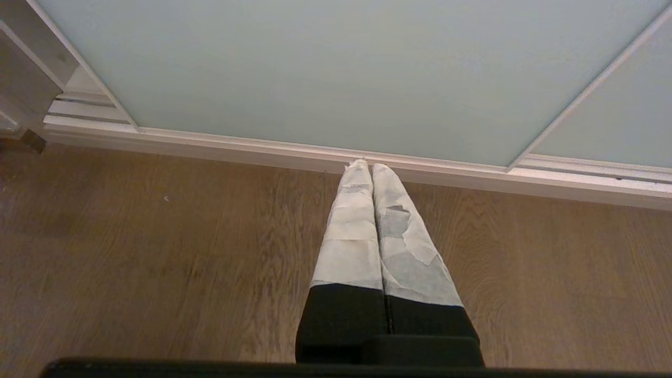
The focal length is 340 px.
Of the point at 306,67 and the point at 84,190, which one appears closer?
the point at 306,67

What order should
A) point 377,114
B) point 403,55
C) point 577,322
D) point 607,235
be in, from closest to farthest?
point 403,55 → point 377,114 → point 577,322 → point 607,235

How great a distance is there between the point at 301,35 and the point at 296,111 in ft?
0.565

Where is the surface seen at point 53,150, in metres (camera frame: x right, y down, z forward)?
(-0.665, -0.097, 0.779)

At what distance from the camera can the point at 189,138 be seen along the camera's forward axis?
2.429ft

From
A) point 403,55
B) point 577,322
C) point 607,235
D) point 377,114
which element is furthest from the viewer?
point 607,235

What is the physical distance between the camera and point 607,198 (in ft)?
2.603

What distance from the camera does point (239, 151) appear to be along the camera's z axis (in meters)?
0.758

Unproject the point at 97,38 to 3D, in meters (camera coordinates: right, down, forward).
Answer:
(-0.366, -0.234, 0.508)

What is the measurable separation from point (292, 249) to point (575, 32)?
1.943 feet

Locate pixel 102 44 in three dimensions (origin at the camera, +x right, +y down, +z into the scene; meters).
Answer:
(-0.367, -0.230, 0.518)

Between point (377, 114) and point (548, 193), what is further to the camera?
point (548, 193)

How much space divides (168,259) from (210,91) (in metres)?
0.351

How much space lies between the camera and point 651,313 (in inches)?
27.93

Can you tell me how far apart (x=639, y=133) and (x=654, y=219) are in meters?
0.326

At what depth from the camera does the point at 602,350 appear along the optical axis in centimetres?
67.0

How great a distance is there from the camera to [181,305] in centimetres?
65.4

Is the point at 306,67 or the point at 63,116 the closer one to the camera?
the point at 306,67

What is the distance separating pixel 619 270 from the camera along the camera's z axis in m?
0.743

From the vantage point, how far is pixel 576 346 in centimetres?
67.0

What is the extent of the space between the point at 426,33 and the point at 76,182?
789 mm

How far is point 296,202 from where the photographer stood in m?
0.759

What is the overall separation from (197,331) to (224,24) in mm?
537
